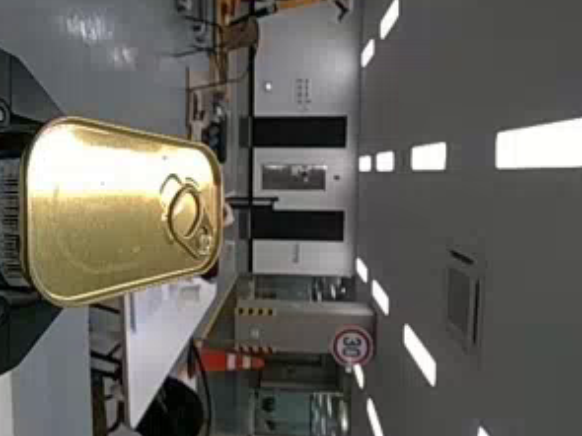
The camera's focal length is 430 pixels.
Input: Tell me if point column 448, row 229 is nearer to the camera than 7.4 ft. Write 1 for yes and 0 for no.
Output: 0
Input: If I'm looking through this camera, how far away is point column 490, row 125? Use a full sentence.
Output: The camera sees point column 490, row 125 at a depth of 12.2 ft.
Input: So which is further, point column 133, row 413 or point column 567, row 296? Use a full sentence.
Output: Checking point column 133, row 413 against point column 567, row 296, the farther from the camera turns out to be point column 567, row 296.
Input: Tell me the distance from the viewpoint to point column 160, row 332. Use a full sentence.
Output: From where the picture was taken, point column 160, row 332 is about 4.2 ft away.
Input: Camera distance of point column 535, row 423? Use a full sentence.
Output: From the lens, point column 535, row 423 is about 10.0 ft away.
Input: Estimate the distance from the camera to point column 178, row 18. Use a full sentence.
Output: The distance from the camera to point column 178, row 18 is 12.8 ft.
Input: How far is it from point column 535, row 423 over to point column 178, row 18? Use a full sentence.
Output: The real-world distance between point column 535, row 423 and point column 178, row 18 is approximately 14.2 ft.
